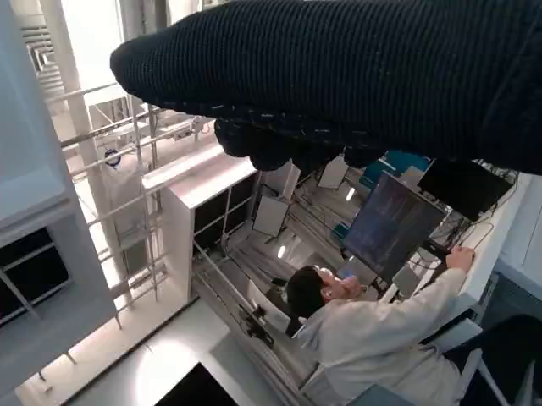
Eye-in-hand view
Measure the straight-line distance from the spot at 384,47 to the spot at 161,74. Report lengths in inches.
=> ~2.0 inches
Check if the spot at 449,15 is closer to camera than the spot at 161,74. True or false?
=> true
Say the depth of the spot at 139,68. Report lengths in inches.
=> ~3.3 inches
Is the spot at 196,96 more remote from the camera than the spot at 384,47? True or false?
=> true
